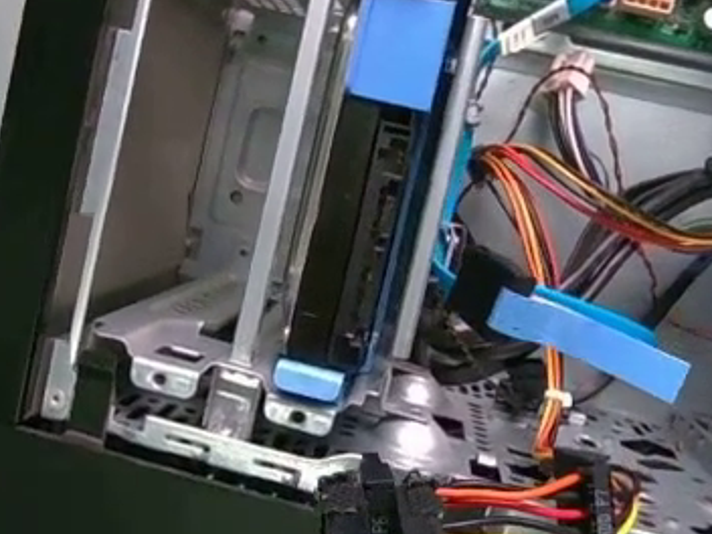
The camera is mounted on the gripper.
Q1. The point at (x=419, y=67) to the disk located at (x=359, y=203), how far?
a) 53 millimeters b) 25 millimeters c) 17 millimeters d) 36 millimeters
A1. d)

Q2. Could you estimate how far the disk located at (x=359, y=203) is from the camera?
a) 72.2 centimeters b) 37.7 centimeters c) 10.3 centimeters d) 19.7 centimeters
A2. d)

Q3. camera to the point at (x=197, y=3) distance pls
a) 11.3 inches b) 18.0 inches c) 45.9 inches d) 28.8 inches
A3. a)

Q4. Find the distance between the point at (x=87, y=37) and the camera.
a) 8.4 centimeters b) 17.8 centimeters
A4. b)

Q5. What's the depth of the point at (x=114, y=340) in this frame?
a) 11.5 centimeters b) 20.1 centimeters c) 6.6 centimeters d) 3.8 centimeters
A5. b)

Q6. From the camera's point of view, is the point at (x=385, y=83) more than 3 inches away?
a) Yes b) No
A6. a)

